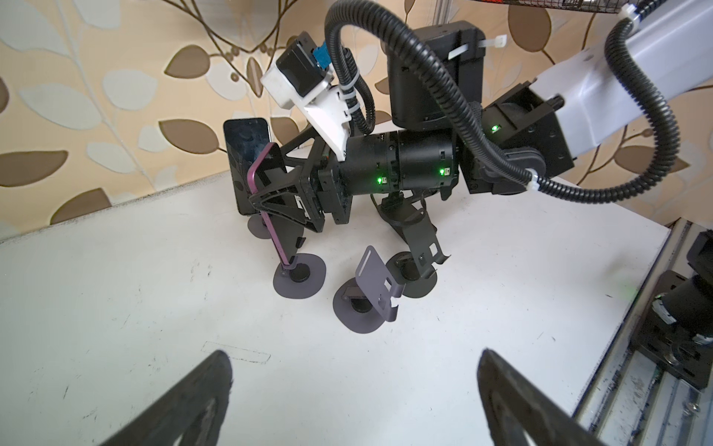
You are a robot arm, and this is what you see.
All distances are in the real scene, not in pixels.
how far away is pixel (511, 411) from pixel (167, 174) 0.701 m.
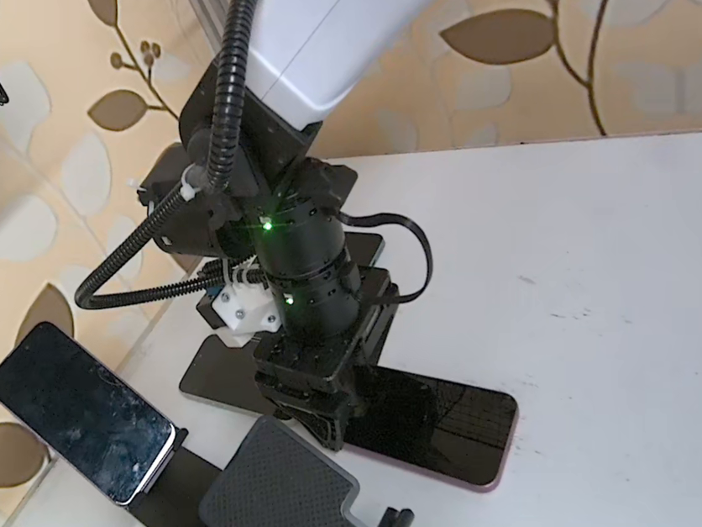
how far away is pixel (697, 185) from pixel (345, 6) 0.399 m.
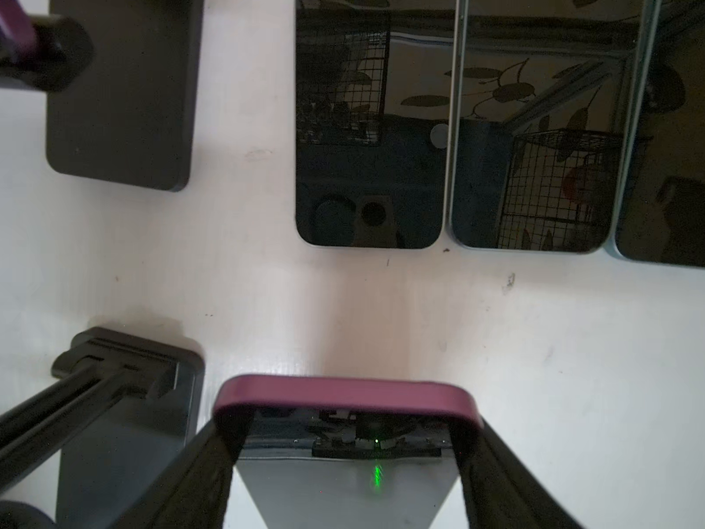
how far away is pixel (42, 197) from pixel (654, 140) 0.298 m.
